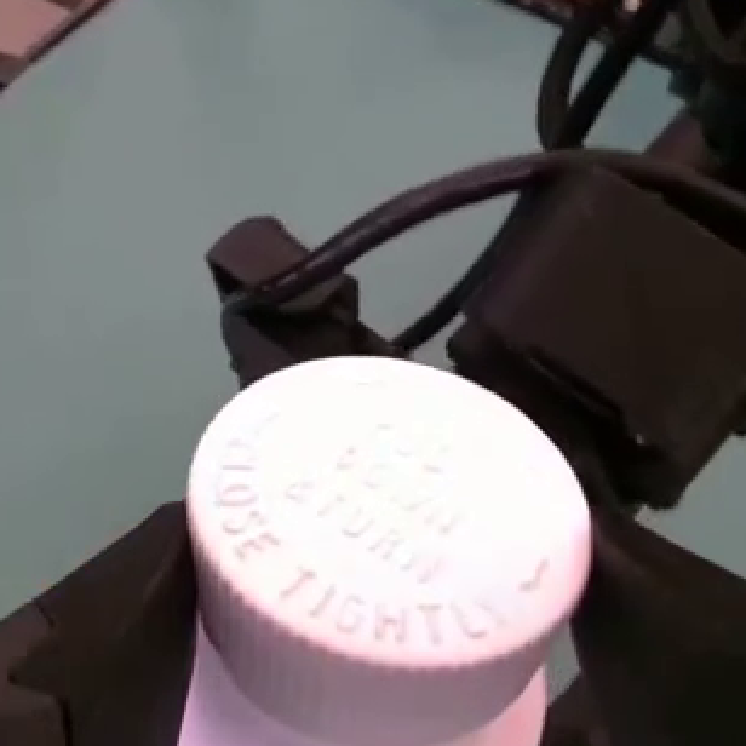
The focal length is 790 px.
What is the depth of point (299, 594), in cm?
8.2
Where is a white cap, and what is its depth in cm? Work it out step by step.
Location: (386, 505)
Edge pixels: (197, 553), (589, 553)
Size in the image = 589 - 197 = 392 px
Physical size: about 4.6 cm
Distance = focal length * physical size / size in the image = 790 * 4.6 / 392 = 9.3 cm
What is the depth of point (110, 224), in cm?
37.7
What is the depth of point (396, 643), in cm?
8.0
